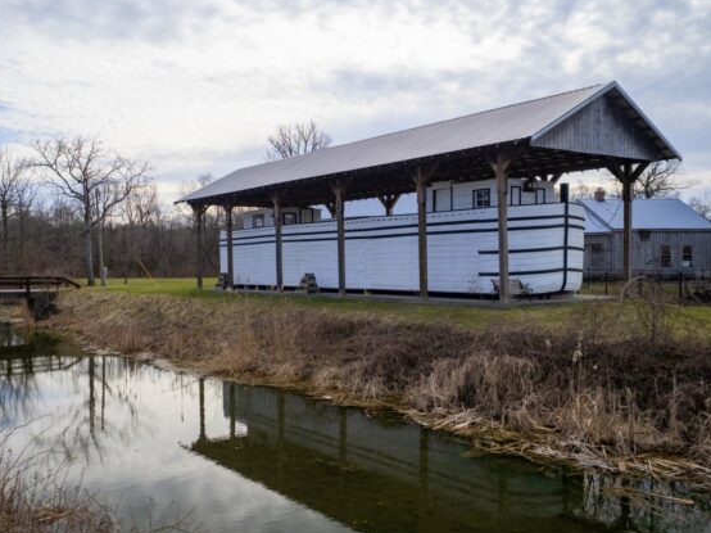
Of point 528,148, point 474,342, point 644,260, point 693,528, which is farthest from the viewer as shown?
point 644,260

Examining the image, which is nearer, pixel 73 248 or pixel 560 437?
pixel 560 437

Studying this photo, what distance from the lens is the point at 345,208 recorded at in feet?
110

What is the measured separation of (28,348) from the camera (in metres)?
22.8

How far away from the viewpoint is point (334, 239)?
2462cm

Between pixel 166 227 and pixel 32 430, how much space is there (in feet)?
210

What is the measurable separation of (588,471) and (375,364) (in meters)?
5.82

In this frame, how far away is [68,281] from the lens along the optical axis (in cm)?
3379

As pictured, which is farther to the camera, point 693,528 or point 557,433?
point 557,433

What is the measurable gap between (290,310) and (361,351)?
522 cm

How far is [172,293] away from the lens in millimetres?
28646

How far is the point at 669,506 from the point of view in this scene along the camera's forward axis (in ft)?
25.4

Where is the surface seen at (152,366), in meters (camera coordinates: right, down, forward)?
(-5.68, 2.80, 18.26)

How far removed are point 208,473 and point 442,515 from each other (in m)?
3.56

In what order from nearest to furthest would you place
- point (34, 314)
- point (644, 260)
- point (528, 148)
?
point (528, 148), point (34, 314), point (644, 260)

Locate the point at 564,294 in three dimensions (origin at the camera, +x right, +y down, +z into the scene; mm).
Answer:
(6520, 882, 20513)

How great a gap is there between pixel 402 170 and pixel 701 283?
14771mm

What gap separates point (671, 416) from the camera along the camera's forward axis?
9.48m

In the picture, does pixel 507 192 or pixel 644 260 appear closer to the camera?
pixel 507 192

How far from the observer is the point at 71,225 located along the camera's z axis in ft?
198

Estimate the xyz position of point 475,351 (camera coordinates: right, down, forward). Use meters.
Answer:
(2.30, 1.63, 12.58)

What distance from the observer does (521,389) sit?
1125 centimetres

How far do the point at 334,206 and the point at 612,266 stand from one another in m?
17.6
